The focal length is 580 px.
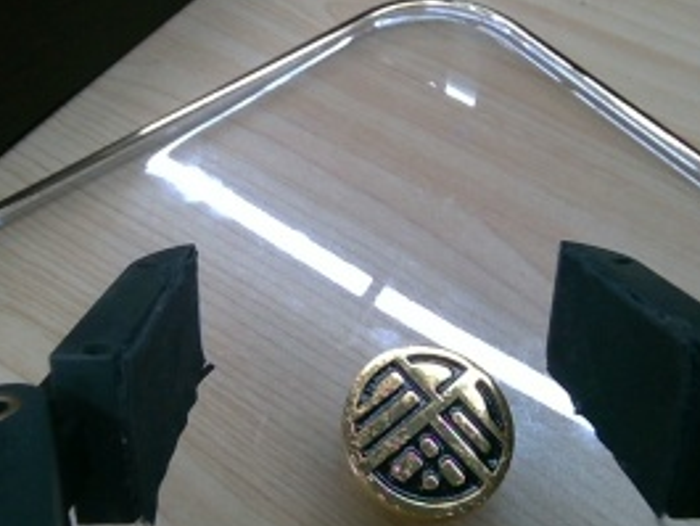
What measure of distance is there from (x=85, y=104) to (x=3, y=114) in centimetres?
2.7

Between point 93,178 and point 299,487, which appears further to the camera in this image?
point 93,178

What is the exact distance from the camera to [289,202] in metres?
0.173

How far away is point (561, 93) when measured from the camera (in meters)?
0.197

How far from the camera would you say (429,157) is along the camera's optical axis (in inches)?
7.19

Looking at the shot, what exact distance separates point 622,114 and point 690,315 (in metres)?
0.138

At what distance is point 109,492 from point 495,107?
16.8 centimetres

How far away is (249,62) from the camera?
7.99 inches

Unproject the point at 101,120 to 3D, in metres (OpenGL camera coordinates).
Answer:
(-0.084, 0.048, -0.188)

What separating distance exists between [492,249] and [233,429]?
0.282 feet

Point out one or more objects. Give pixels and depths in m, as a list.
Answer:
- lid (508, 162): 0.182 m

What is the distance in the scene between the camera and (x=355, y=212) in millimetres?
171

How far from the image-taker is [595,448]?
14.0cm

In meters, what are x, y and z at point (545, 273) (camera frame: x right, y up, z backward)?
(0.054, -0.003, -0.163)

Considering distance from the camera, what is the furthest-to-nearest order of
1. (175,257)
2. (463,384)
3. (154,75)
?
(154,75) > (463,384) > (175,257)

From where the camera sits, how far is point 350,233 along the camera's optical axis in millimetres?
168

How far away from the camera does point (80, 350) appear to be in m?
0.066
